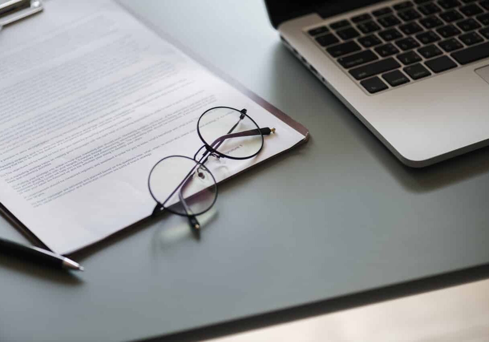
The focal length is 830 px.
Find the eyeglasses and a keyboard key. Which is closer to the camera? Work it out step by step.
Eyeglasses: pixel (192, 173), depth ≈ 59.7 cm
Keyboard key: pixel (374, 68), depth ≈ 65.8 cm
Comparison: 59.7 < 65.8
Closer: eyeglasses
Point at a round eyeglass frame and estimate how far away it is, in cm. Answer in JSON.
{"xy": [219, 153], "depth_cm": 61.0}
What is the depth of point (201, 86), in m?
0.668
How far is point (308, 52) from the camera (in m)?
0.686
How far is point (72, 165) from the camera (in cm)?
60.7
